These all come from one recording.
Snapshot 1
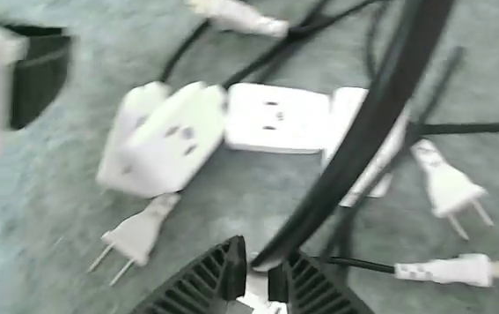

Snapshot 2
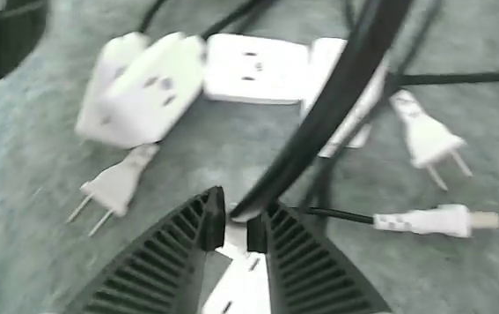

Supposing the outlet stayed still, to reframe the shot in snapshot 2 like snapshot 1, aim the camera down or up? up
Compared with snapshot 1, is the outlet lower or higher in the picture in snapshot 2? higher
